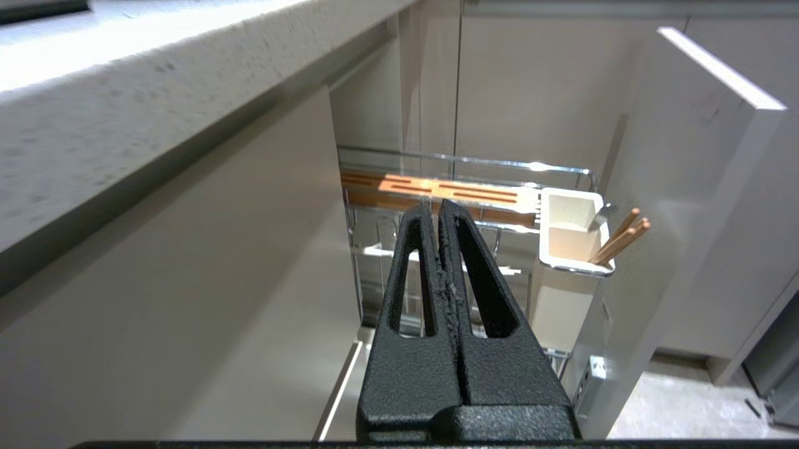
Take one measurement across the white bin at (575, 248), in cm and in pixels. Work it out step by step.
Actual size: about 22.0 cm
Edge pixels: (564, 351), (582, 191)
Apparent size = sqrt((582 - 564)^2 + (351 - 191)^2) = 161 px
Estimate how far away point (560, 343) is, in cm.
54.1
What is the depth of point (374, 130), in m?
0.699
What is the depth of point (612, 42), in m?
0.587
